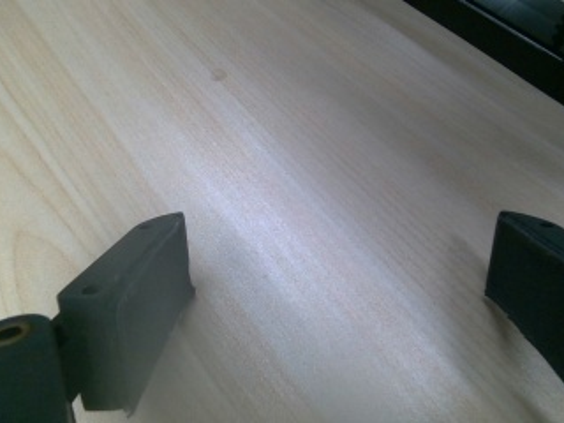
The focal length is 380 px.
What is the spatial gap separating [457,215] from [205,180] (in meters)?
0.077

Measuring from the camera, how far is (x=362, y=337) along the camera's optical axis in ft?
0.314

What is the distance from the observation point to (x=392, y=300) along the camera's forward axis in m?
0.099

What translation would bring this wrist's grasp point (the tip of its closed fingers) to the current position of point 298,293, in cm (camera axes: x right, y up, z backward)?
(-1.1, -1.3, 0.9)

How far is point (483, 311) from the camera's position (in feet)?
0.315

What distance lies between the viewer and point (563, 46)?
12.3 centimetres

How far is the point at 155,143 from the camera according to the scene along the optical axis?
13.1 centimetres

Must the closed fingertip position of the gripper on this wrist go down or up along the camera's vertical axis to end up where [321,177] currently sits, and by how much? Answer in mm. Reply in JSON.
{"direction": "up", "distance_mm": 19}

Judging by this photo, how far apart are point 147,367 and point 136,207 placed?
59 millimetres

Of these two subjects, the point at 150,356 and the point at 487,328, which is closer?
the point at 150,356

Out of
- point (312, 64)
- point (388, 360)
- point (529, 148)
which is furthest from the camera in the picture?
point (312, 64)

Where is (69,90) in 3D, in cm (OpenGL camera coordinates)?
(-7.9, 4.5, -14.6)

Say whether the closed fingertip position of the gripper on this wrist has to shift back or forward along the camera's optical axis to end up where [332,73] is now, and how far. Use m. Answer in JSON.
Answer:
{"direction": "forward", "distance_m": 0.030}

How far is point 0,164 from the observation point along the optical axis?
0.428ft

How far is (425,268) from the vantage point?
10.3cm

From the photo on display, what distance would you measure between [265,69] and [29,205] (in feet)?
0.300

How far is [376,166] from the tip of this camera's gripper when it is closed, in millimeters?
28

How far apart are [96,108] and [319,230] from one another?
9.3 centimetres

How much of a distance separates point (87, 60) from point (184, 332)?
11.7cm

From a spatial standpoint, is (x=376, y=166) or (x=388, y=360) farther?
(x=376, y=166)

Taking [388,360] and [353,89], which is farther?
[353,89]

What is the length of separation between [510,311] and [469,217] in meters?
0.033

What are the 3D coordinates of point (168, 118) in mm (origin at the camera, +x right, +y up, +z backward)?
(-39, 32, -136)

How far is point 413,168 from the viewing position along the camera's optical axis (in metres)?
0.118

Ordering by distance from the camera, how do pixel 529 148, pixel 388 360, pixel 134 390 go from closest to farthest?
1. pixel 134 390
2. pixel 388 360
3. pixel 529 148

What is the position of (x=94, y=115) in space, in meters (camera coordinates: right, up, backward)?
(-0.066, 0.034, -0.139)

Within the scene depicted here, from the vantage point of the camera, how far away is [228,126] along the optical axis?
0.435 ft
